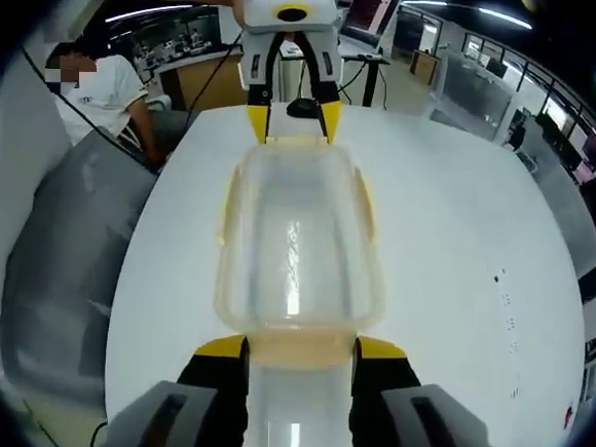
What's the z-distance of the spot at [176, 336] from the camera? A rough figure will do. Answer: about 20 cm
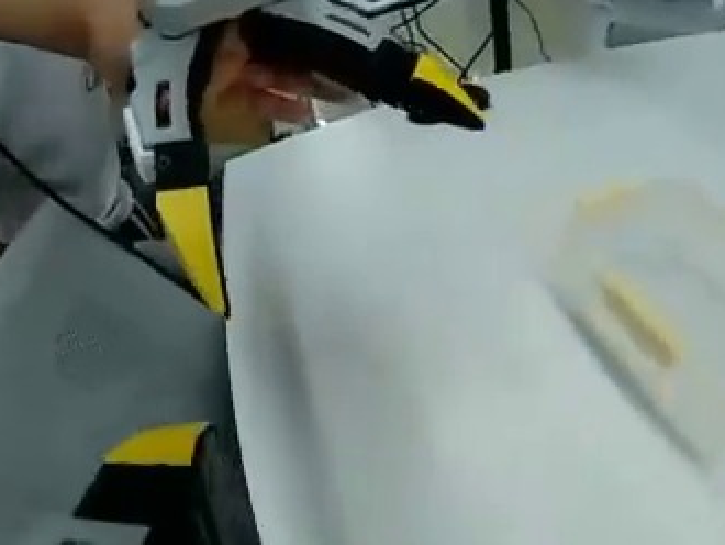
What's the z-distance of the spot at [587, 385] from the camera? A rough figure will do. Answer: about 25 cm
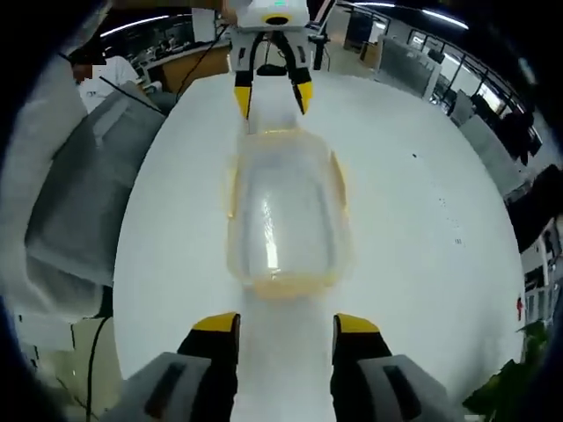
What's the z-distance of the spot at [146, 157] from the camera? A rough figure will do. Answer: about 29 cm
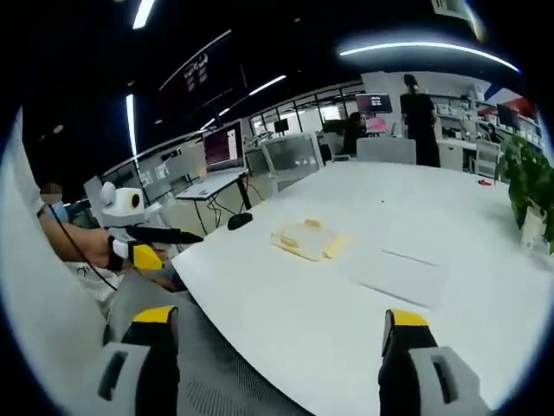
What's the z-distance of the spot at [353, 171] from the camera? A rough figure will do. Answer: about 92 cm
